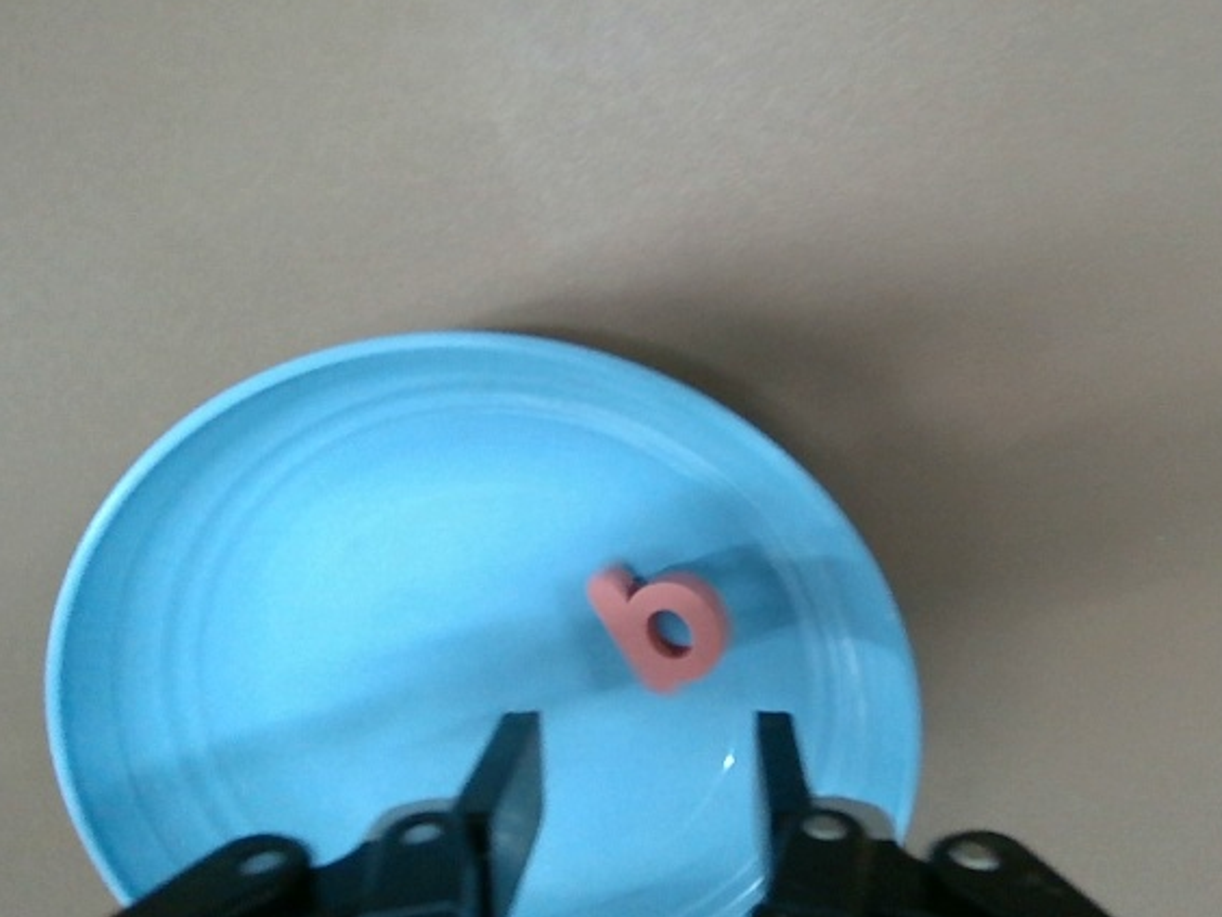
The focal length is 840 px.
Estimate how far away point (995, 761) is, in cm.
22.5
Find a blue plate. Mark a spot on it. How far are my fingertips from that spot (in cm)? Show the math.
Where the fingertips would meet: pixel (645, 758), depth ≈ 16.4 cm
Blue plate: pixel (313, 595), depth ≈ 20.1 cm
Ahead = object depth - fingertip depth = 20.1 - 16.4 = 3.7 cm
Right of the fingertips ≈ -8.2 cm
Down from the fingertips ≈ -2.5 cm
Distance = √(ahead² + right² + down²) = √(3.7² + (-8.2)² + (-2.5)²) = 9.3 cm
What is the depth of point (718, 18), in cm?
17.7
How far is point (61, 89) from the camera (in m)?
0.18
